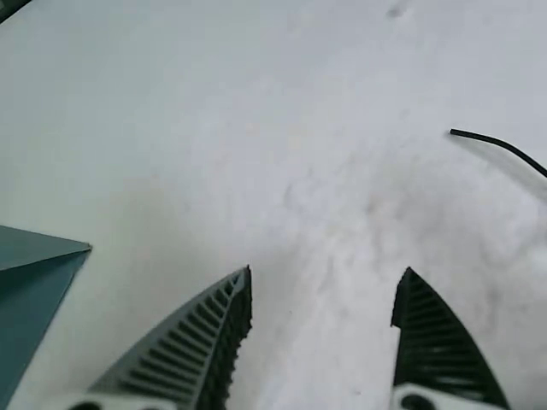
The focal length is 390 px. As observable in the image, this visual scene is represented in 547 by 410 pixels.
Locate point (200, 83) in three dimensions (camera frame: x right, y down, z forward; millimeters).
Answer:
(-57, -94, 298)

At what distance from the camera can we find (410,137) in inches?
9.77

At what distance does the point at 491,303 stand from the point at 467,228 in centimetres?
4.2

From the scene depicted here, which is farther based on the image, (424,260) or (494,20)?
(494,20)

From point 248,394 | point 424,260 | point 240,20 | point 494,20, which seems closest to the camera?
point 248,394

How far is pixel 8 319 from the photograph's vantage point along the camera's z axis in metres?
0.210

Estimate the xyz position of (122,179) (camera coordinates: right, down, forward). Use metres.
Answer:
(-0.101, -0.017, 0.257)

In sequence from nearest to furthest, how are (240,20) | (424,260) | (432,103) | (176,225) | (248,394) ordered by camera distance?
(248,394) < (424,260) < (176,225) < (432,103) < (240,20)

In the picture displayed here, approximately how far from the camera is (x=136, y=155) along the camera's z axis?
10.52 inches

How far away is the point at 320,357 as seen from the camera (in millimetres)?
186

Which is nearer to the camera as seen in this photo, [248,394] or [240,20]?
[248,394]

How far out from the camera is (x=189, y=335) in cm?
9.3

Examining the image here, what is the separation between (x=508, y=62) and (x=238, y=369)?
271 mm

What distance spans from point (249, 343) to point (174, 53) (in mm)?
243

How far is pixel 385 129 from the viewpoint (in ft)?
0.834

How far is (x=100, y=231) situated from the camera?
0.238 meters

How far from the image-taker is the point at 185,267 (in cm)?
21.9

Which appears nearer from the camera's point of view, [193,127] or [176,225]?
[176,225]

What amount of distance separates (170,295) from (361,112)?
170mm

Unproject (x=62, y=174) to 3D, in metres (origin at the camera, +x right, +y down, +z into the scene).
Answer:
(-0.145, -0.021, 0.265)

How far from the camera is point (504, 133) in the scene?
0.241 m

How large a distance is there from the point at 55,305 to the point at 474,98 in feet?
0.943

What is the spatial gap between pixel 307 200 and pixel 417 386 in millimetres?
156
